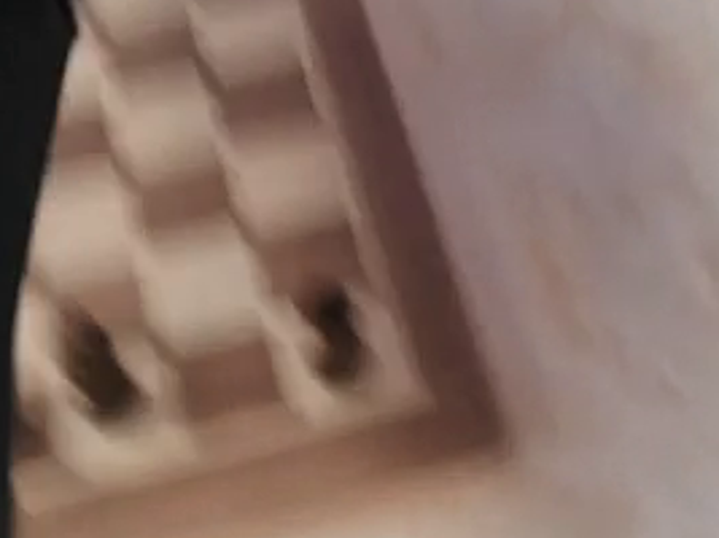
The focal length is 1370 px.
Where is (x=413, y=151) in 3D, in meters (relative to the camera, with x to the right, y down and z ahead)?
(0.016, -0.034, 0.401)

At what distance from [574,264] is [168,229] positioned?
0.121 m

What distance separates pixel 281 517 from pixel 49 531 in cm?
5.9

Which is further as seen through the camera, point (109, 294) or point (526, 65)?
point (526, 65)

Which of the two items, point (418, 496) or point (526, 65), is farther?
point (526, 65)

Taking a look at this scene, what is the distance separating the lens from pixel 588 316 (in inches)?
15.78

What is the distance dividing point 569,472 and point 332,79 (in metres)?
0.137

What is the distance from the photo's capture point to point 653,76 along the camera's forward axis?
17.54 inches

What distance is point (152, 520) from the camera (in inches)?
13.69

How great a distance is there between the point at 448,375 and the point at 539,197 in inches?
3.27

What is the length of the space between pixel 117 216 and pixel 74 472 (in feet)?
0.255

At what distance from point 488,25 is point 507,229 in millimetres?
81

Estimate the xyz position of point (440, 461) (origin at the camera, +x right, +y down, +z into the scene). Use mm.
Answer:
(21, 50, 354)

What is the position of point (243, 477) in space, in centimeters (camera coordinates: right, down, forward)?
(-3.0, 5.4, 35.3)

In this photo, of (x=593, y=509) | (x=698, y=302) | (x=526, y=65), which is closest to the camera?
(x=593, y=509)

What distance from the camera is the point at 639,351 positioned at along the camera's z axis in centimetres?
39.5

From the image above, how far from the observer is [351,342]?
1.217 feet

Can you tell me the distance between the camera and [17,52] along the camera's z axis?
18.4 centimetres

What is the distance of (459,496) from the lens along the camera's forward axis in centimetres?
37.3

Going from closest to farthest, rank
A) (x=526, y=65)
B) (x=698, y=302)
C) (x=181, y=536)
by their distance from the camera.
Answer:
1. (x=181, y=536)
2. (x=698, y=302)
3. (x=526, y=65)

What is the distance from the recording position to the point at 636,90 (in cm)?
44.3

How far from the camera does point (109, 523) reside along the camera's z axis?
348 millimetres

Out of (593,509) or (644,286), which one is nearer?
(593,509)
